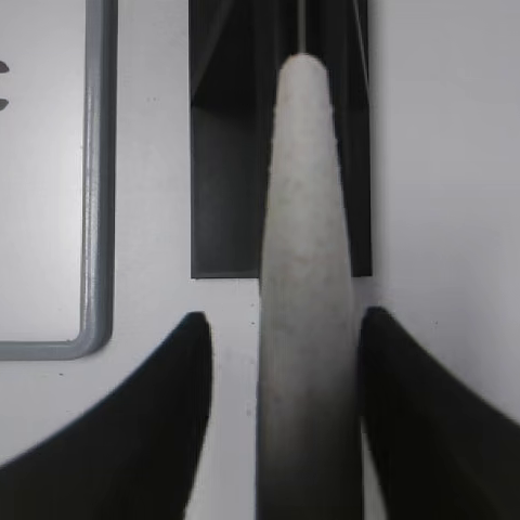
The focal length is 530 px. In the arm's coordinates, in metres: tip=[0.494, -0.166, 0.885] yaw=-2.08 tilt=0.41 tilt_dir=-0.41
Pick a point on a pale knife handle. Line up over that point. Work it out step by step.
Pale knife handle: pixel (308, 217)
Where the gripper would land: (288, 351)
Offset right in the image ≈ 0.005 m
Offset up in the image ≈ 0.030 m
Image right, in the arm's axes = (cos(yaw), sin(yaw)) = (cos(-2.08), sin(-2.08)) = (-0.487, -0.873)
Image up, in the arm's axes = (-sin(yaw), cos(yaw)) = (0.873, -0.487)
Move = offset right · image right + offset up · image up = 0.005 · (-0.487, -0.873) + 0.030 · (0.873, -0.487) = (0.024, -0.019) m
Goal = tip + move = (0.494, -0.166) + (0.024, -0.019) = (0.518, -0.185) m
Distance to move = √(0.024² + (-0.019)²) = 0.031 m
Lined up before moving (within 0.02 m)? 0.031 ≥ 0.02, so no
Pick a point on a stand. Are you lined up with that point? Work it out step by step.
Stand: pixel (226, 161)
Where the gripper would land: (288, 351)
Offset right in the image ≈ -0.029 m
Offset up in the image ≈ 0.057 m
Image right, in the arm's axes = (cos(yaw), sin(yaw)) = (cos(-2.08), sin(-2.08)) = (-0.487, -0.873)
Image up, in the arm's axes = (-sin(yaw), cos(yaw)) = (0.873, -0.487)
Move = offset right · image right + offset up · image up = -0.029 · (-0.487, -0.873) + 0.057 · (0.873, -0.487) = (0.064, -0.002) m
Goal = tip + move = (0.494, -0.166) + (0.064, -0.002) = (0.558, -0.168) m
Distance to move = √(0.064² + (-0.002)²) = 0.064 m
Lined up (within 0.02 m)? 0.064 ≥ 0.02, so no
